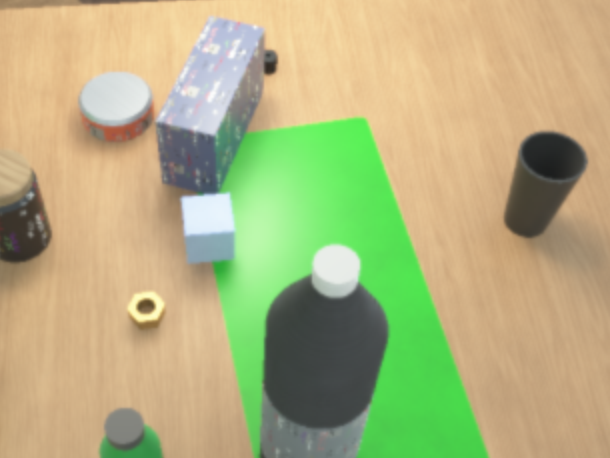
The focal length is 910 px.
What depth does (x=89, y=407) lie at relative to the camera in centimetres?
84.7

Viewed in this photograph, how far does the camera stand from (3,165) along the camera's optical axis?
87.6 centimetres

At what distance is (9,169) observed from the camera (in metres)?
0.87

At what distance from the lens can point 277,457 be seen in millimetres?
753

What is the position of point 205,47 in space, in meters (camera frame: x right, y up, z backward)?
(-0.109, 0.197, -1.002)

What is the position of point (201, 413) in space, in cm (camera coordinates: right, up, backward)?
(-9.8, -17.4, -85.0)

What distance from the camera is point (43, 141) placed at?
1.04 meters

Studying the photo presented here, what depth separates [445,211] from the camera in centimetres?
101.3

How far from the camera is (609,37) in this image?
47.03 inches

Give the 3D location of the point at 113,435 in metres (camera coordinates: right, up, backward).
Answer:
(-0.144, -0.154, -0.670)

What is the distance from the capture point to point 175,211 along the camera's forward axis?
992 mm

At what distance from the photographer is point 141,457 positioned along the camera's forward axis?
2.265ft
